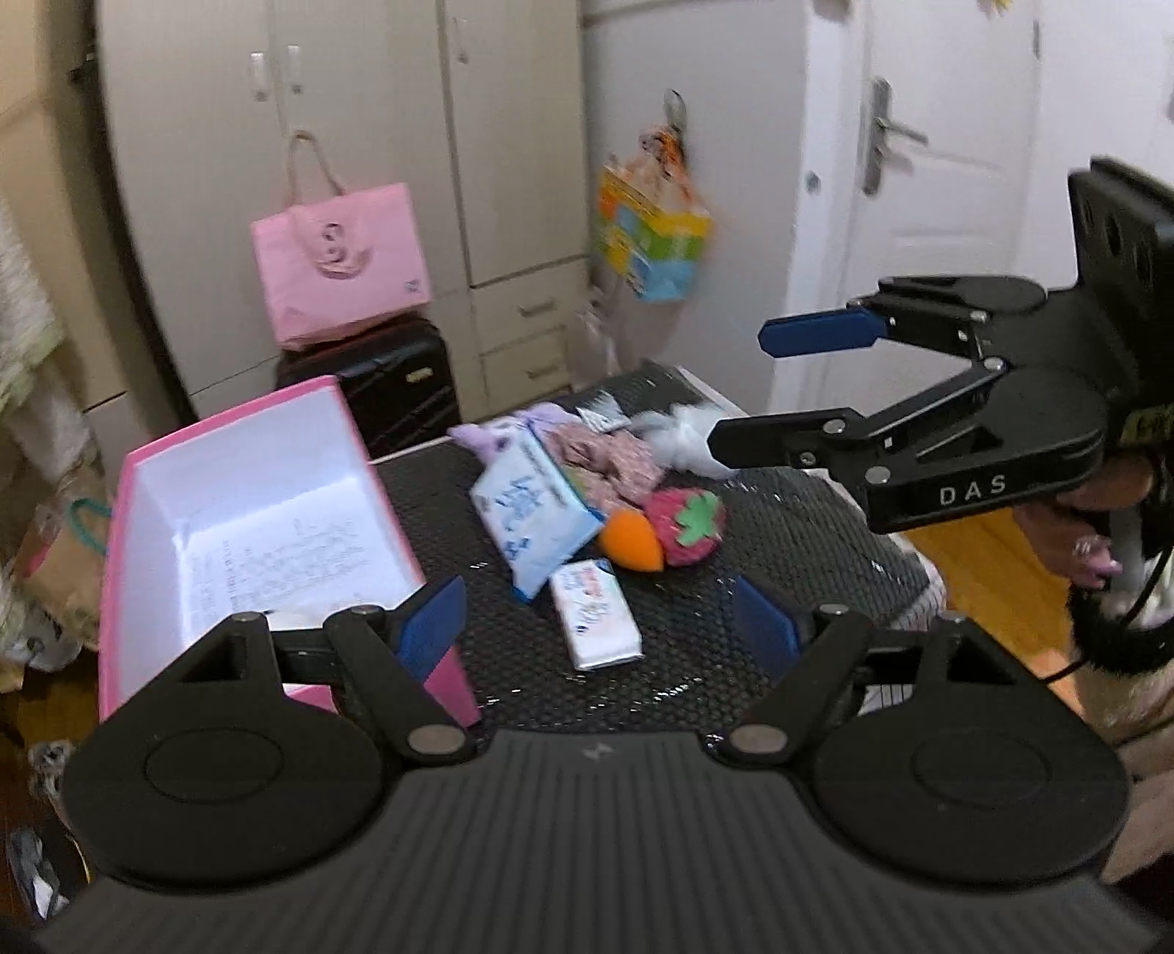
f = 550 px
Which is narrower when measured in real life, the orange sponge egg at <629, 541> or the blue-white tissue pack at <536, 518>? The orange sponge egg
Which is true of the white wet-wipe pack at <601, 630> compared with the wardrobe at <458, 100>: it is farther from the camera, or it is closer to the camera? Closer
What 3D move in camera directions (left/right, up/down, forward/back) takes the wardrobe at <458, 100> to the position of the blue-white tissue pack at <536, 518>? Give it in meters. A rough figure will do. Right by 0.25 metres, down by 0.80 metres, back by 0.58 metres
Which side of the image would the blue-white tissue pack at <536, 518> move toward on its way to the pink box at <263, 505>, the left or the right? Left
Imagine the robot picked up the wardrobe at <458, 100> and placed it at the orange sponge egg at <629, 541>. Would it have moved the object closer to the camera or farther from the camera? Closer
